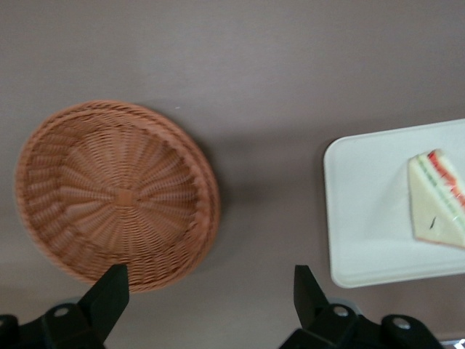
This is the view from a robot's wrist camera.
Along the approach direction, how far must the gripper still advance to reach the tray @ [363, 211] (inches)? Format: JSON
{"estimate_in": 11.4}

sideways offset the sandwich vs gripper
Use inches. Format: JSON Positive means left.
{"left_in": -13.4}

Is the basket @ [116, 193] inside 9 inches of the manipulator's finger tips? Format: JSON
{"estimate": false}

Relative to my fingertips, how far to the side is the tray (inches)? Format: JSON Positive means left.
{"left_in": -8.9}

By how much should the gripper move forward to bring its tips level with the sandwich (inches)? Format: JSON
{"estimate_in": 11.2}

